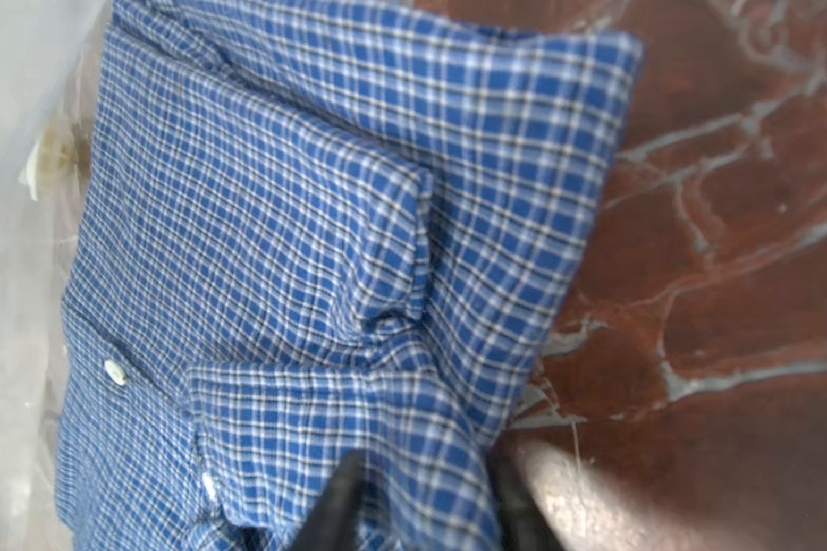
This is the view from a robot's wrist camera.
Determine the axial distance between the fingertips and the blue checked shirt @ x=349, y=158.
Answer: 2.3 cm.
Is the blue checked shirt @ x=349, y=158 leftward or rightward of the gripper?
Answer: Left.
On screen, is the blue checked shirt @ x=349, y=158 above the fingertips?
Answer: Yes.
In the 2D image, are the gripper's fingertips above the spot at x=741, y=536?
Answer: Yes.
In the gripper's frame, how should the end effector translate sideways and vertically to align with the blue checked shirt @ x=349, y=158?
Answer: 1.8 cm to the left, then 7.0 cm up.
